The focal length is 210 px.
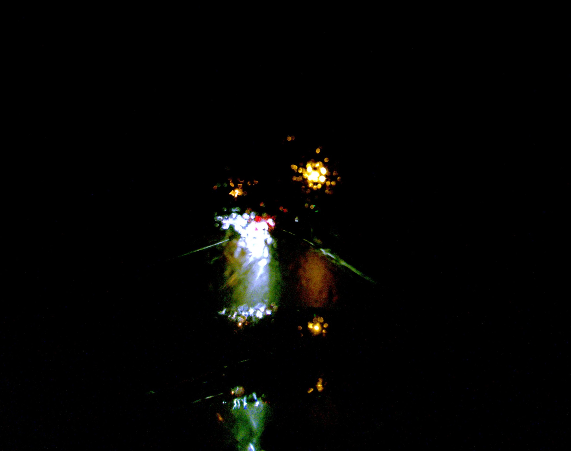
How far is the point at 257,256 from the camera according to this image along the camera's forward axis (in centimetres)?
999

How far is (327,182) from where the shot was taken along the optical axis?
119ft

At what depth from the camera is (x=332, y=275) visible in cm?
643

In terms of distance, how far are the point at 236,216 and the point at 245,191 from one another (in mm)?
3350

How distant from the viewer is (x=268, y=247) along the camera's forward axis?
1388 centimetres

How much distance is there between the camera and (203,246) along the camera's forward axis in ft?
47.7

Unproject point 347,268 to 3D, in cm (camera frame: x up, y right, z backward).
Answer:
(-150, 202, -736)

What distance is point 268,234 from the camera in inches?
1131

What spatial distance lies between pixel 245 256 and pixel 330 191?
27994mm

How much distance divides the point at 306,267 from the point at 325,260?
144 cm

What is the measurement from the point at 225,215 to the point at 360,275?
72.5 ft

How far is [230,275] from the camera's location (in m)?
6.54

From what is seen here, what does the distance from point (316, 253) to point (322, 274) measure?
4819 mm

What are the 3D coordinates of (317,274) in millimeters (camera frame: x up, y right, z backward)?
(-1470, 828, -6281)

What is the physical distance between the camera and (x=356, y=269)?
6.98 meters

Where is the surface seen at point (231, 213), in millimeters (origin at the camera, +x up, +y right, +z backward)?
(1333, -7108, -26224)

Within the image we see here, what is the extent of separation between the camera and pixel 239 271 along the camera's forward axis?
7.03 meters

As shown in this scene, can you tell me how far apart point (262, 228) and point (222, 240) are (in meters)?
9.42
